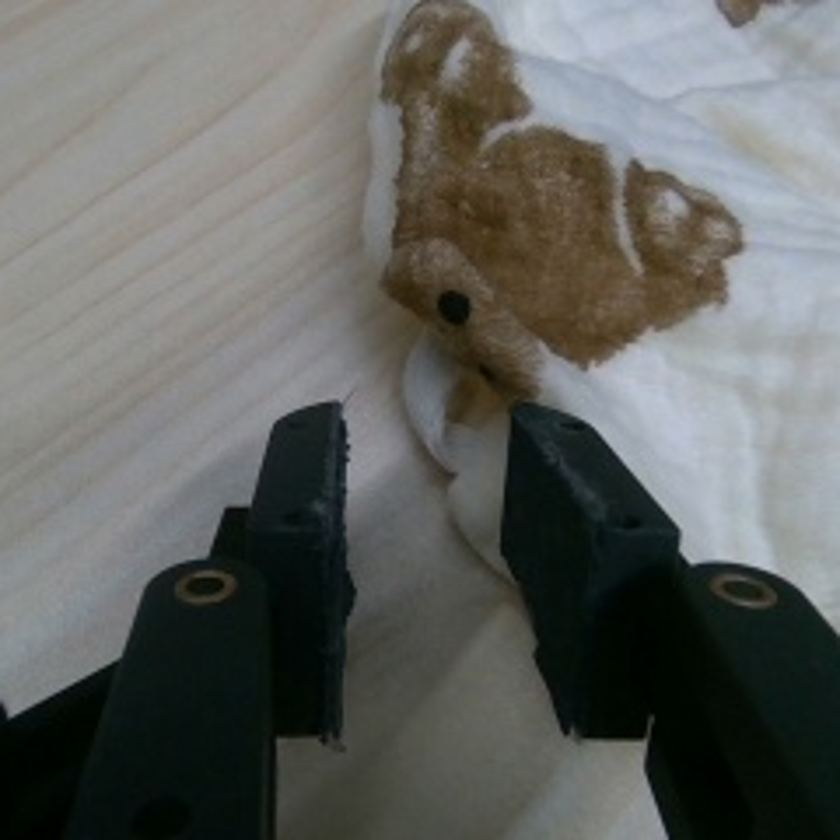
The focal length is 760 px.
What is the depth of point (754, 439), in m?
0.105
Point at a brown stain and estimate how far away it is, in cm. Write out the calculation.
Location: (512, 201)
Endpoints: (434, 328), (580, 140)
Apparent span = √((580 − 434)² + (328 − 140)²) = 238 px
True span ≈ 3.1 cm
Depth = focal length × true span ÷ apparent span = 760 × 3.1 ÷ 238 = 9.9 cm
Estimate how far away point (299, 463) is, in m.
0.085
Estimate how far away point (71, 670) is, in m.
0.109
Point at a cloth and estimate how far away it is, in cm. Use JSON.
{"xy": [733, 236], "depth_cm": 9.6}
